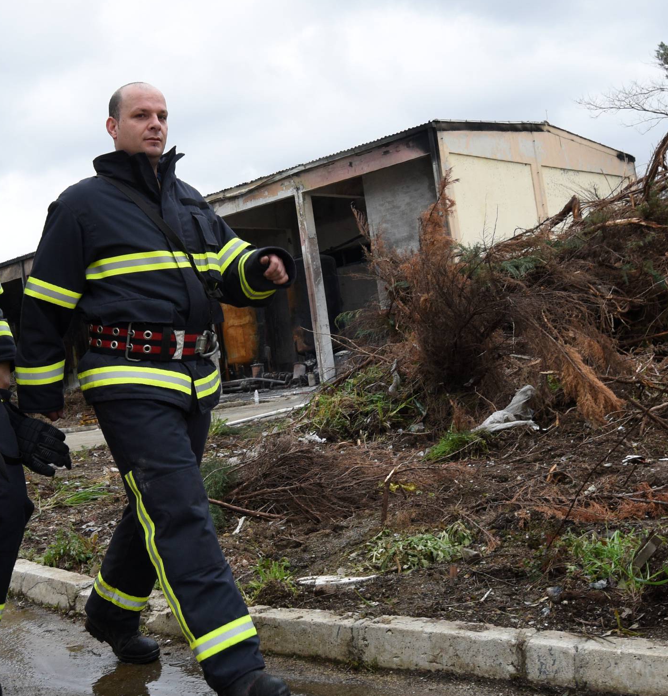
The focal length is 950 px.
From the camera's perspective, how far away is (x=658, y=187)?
798 centimetres

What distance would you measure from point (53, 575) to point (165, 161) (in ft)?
8.00

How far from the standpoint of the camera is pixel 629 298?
7.43 metres

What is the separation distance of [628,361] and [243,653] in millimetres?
4432

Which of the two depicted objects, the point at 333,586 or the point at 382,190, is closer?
the point at 333,586

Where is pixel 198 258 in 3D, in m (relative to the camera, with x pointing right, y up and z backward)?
(-0.50, 0.33, -3.48)

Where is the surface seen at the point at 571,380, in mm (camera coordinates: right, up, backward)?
(1543, -210, -6215)

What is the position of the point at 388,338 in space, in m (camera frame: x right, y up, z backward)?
(0.49, 0.09, -8.57)

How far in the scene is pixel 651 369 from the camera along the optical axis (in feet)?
22.1

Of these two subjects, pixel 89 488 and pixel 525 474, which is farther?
pixel 89 488

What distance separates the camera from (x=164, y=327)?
327 cm

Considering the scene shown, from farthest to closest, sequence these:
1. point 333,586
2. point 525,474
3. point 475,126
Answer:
1. point 475,126
2. point 525,474
3. point 333,586

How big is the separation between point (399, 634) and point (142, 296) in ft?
4.91

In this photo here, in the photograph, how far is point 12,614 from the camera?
470 centimetres

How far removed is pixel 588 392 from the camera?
6059 mm

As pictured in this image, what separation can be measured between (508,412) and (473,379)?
2.34 ft

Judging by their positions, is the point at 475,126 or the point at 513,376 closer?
the point at 513,376

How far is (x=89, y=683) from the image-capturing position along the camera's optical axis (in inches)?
139

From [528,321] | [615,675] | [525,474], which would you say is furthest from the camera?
[528,321]

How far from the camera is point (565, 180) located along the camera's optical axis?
16.9 meters

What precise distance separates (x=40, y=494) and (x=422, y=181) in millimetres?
9169

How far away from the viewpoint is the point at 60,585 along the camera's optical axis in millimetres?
4720

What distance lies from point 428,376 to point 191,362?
419 centimetres
